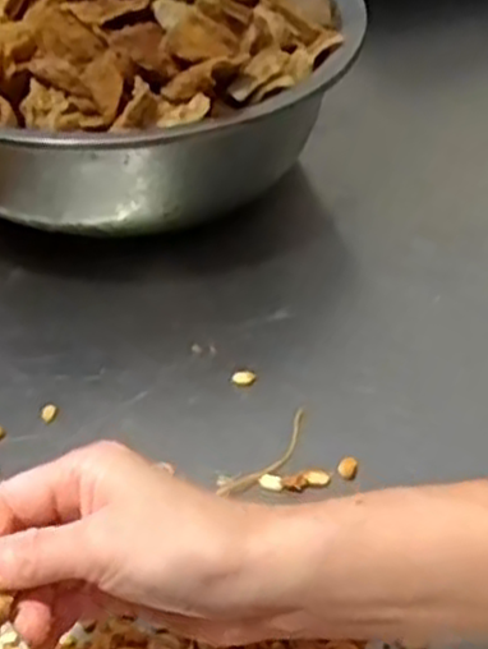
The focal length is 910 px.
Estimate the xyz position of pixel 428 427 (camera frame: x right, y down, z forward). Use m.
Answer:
(0.102, 0.057, 0.493)

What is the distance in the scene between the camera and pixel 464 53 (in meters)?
0.970

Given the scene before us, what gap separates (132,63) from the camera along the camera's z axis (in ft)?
1.872

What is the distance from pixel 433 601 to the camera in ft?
1.004

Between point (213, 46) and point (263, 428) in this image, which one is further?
point (213, 46)

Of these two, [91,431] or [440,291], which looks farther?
[440,291]

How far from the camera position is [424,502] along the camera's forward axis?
313 millimetres

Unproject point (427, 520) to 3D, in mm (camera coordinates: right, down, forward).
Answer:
(64, 68, 307)

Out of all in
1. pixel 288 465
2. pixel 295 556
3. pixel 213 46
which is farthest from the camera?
pixel 213 46

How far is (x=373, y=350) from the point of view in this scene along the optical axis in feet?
1.799

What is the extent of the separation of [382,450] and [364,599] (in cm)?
17.7

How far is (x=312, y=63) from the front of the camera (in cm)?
60.4

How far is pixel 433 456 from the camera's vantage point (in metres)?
0.472

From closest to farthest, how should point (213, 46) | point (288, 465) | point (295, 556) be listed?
point (295, 556) → point (288, 465) → point (213, 46)

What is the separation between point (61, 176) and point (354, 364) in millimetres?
214

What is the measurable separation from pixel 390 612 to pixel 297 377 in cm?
23.5

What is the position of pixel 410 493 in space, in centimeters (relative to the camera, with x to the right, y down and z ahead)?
(5.9, 6.0, 31.5)

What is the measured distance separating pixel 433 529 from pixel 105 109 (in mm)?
364

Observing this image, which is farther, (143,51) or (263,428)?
(143,51)

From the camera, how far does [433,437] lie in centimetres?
48.5

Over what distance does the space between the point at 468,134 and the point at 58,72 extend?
1.738 feet

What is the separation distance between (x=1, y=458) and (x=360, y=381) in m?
0.205

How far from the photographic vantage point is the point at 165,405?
20.02 inches
